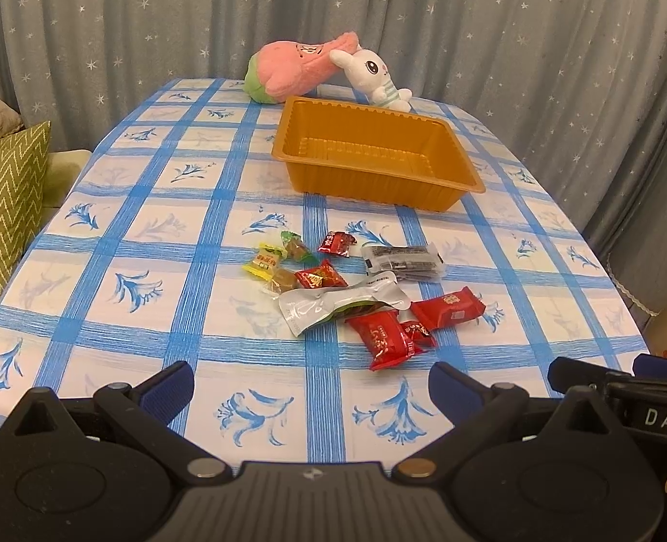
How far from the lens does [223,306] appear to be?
31.4cm

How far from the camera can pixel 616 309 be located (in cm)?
40.0

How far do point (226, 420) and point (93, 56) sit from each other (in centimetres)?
101.0

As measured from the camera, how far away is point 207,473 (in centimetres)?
5.6

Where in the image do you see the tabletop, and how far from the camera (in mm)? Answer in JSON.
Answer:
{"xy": [206, 280], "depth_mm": 333}

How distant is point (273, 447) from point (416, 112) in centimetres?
78.1

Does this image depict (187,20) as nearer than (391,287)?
No

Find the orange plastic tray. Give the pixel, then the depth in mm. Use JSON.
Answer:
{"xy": [462, 163], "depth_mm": 476}

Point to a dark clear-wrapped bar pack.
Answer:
(403, 261)

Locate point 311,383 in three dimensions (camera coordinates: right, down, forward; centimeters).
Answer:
(-1.7, 8.9, 27.5)

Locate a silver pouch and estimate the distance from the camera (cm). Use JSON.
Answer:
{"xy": [341, 303], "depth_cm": 30.9}

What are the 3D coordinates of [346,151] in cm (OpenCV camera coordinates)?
(2.2, -19.2, 55.6)

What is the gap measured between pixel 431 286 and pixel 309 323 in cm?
14.9

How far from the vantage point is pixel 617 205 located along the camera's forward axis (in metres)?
1.14

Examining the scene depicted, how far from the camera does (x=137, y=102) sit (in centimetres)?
84.5

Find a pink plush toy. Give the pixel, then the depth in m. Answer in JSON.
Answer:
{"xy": [295, 68], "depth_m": 0.610}

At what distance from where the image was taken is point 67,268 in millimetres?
307

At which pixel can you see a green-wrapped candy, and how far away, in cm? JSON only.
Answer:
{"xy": [295, 246], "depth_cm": 35.8}

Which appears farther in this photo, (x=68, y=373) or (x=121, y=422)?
(x=68, y=373)

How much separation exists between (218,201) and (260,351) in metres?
0.22

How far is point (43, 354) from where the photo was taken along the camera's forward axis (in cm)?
23.6

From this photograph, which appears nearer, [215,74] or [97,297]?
[97,297]

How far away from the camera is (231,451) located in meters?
0.23
